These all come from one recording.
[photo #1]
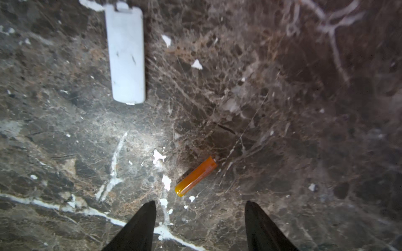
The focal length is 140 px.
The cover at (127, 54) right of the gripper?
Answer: No.
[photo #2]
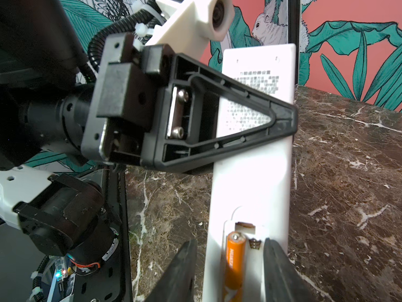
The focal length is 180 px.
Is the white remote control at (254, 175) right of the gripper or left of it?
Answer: Right.
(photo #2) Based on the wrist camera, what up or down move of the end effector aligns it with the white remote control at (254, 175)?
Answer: 2.4 cm up.
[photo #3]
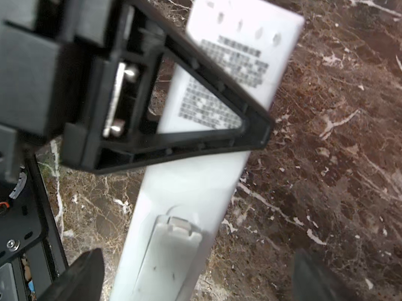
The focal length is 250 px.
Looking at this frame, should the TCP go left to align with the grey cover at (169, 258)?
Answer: Yes.
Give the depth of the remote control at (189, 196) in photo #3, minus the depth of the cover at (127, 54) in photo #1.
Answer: 2.8 cm.
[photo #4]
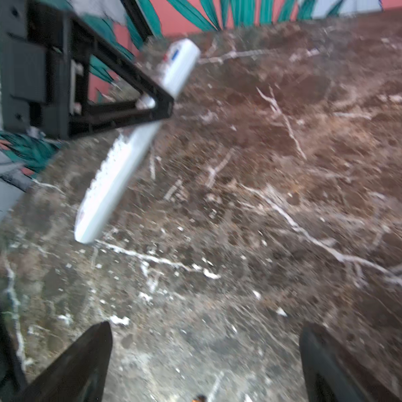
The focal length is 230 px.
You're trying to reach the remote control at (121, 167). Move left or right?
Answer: Left.
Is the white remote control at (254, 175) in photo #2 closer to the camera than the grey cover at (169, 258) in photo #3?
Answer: Yes.
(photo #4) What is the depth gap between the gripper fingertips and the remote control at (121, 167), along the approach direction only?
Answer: 12.3 cm.
